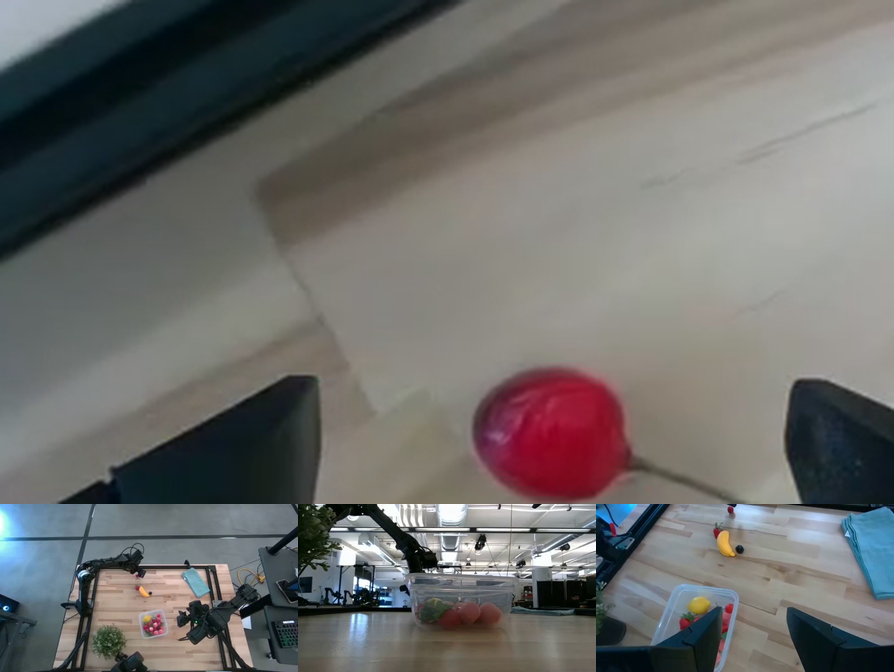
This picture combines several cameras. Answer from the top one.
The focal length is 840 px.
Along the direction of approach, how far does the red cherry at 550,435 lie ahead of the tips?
approximately 1.2 centimeters
